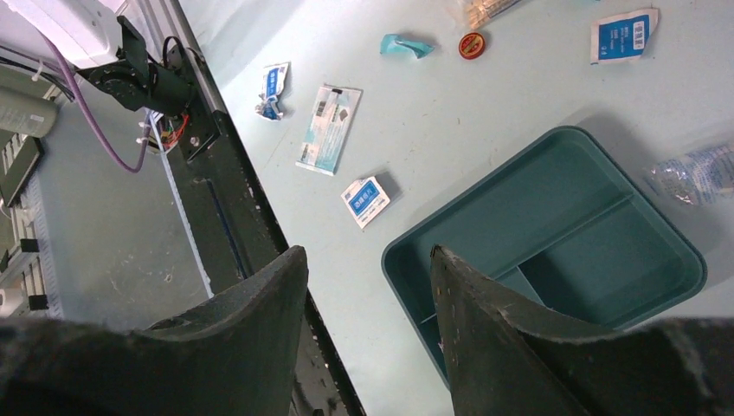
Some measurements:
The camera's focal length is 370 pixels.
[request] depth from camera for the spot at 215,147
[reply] Somewhere near 528 millimetres.
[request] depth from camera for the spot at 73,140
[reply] Somewhere near 723 millimetres.
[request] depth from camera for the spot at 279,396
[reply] Somewhere near 100 millimetres.
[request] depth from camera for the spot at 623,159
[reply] Somewhere near 308 millimetres.
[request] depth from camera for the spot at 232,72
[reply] Somewhere near 540 millimetres.
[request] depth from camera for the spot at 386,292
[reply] Somewhere near 388 millimetres.
